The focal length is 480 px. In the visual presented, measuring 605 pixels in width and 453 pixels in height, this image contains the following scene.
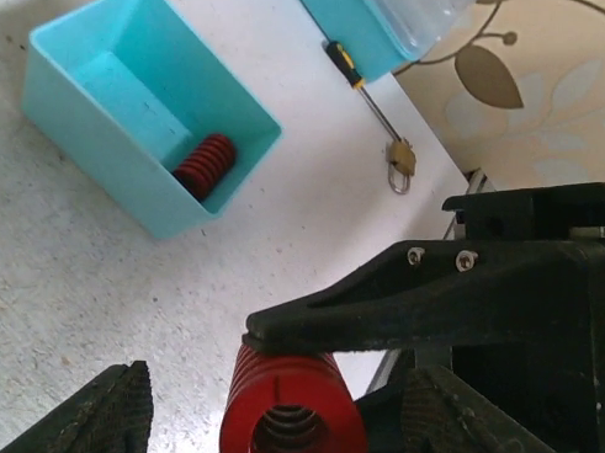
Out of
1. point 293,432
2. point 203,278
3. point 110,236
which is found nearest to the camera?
point 293,432

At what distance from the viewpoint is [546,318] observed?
0.386ft

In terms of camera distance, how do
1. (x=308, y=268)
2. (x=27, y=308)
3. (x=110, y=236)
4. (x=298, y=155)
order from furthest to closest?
1. (x=298, y=155)
2. (x=308, y=268)
3. (x=110, y=236)
4. (x=27, y=308)

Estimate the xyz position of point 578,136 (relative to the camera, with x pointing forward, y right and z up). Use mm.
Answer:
(622, 350, 115)

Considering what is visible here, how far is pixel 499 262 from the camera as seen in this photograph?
4.64 inches

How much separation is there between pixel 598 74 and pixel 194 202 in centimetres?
53.2

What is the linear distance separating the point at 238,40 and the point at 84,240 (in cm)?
26.4

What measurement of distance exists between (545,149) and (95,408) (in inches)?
27.22

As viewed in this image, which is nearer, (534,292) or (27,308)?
(534,292)

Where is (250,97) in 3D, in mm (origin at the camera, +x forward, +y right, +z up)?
(337, -37, 91)

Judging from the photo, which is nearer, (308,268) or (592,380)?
(592,380)

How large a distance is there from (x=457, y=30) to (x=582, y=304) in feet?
1.884

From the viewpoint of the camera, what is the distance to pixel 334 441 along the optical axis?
0.323 ft

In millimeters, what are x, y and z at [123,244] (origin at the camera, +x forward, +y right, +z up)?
(316, -120, -12)

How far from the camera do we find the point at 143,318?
308 mm

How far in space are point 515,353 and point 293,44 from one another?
45.8cm

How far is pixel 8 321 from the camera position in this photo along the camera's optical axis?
0.256 m

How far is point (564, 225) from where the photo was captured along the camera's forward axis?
13.6 centimetres

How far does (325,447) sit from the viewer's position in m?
0.101

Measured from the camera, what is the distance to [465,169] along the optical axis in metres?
0.715

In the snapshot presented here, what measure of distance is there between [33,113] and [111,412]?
0.274m

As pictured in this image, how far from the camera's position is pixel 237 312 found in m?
0.357

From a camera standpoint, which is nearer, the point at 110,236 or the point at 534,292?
the point at 534,292
